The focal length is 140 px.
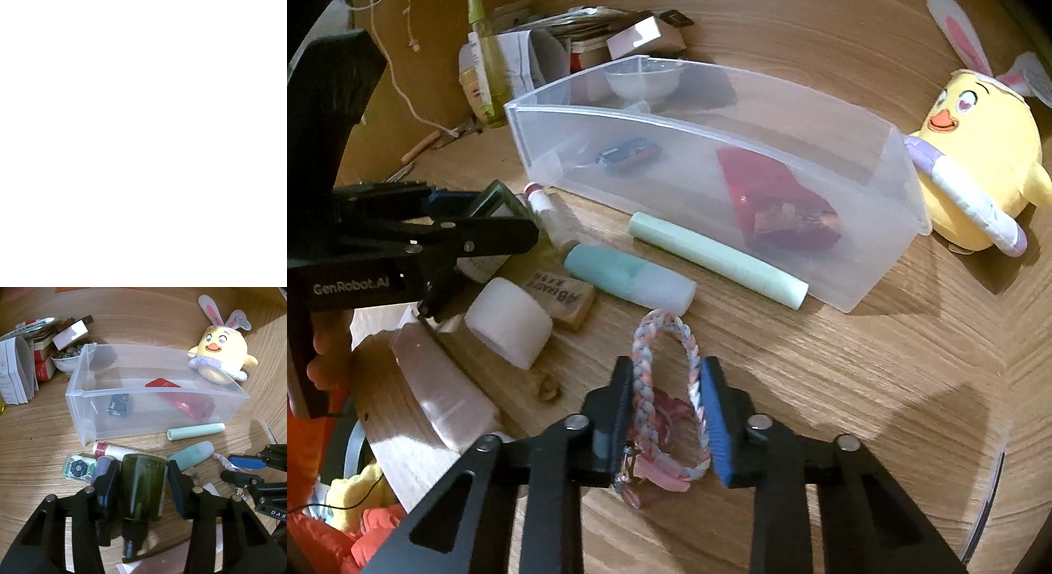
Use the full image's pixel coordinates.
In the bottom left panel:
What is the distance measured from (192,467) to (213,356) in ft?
0.935

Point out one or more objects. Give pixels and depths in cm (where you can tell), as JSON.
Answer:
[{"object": "flower-patterned block", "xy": [78, 468], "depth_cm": 12.4}, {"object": "clear plastic bin", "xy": [122, 393]}, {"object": "teal-and-white bottle", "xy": [192, 454], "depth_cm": 15.6}, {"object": "white tube", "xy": [113, 449], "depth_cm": 14.5}, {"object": "small dark box", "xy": [119, 406], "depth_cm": 12.7}, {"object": "yellow chick plush", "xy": [221, 353], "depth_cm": 25.5}]

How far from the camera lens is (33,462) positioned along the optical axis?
12.5 cm

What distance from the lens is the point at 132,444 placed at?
0.558ft

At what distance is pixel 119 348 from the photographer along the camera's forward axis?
21.2cm

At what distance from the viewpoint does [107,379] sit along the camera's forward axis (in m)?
0.256

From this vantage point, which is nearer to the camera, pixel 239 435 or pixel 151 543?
pixel 151 543

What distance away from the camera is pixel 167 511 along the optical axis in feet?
0.397

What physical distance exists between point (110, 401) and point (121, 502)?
0.282ft

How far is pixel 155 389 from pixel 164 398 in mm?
15

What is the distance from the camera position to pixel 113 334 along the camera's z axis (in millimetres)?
278

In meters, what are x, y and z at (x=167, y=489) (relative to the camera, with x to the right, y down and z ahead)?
(0.027, 0.065, 0.138)

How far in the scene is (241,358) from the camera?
24.2cm

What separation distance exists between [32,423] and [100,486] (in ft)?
0.572

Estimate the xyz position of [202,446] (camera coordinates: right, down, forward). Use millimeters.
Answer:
(78, 21, 167)

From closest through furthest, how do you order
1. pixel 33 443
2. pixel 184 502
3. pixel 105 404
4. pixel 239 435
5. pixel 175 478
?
pixel 184 502 < pixel 175 478 < pixel 105 404 < pixel 33 443 < pixel 239 435

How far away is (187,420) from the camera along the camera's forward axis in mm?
181

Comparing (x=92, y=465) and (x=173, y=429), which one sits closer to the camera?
(x=92, y=465)
